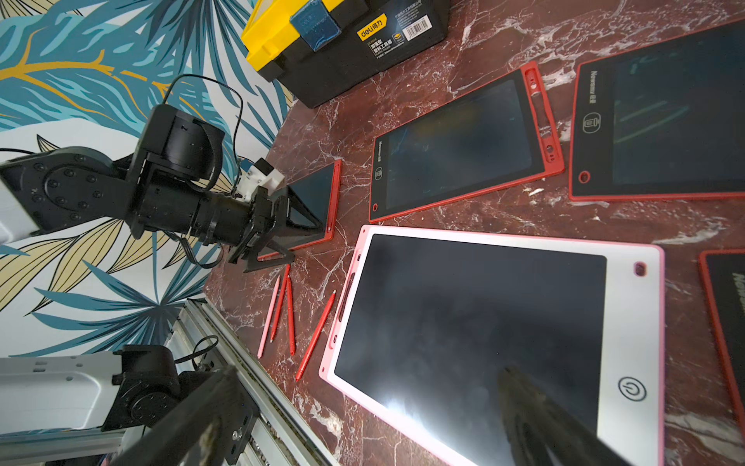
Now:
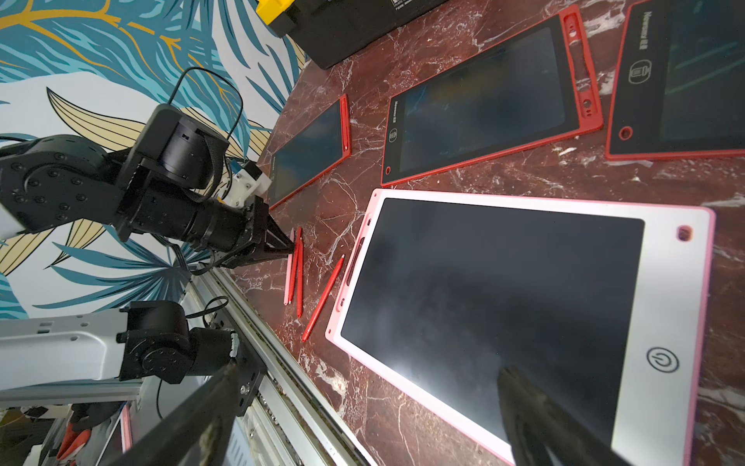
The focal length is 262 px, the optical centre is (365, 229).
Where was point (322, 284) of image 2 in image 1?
[315, 320]
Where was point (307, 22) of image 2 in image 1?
[294, 68]
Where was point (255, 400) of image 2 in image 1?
[248, 446]
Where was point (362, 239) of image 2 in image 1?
[353, 274]
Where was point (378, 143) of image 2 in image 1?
[365, 181]
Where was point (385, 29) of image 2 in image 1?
[368, 74]
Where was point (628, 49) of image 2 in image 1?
[580, 102]
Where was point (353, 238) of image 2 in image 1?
[344, 273]
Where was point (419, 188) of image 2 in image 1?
[405, 224]
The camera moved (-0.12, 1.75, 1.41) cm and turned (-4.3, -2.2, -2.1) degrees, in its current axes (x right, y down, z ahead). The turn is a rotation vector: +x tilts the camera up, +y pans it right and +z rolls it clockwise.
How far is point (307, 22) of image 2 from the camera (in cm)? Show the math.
Same point in image 1: (294, 68)
Lens distortion: small, but non-square pixels can throw off triangulation
Estimated depth ~ 46.7 cm
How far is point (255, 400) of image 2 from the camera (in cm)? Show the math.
Same point in image 1: (248, 446)
Lens distortion: small, but non-square pixels can throw off triangulation
Estimated depth ~ 36.3 cm
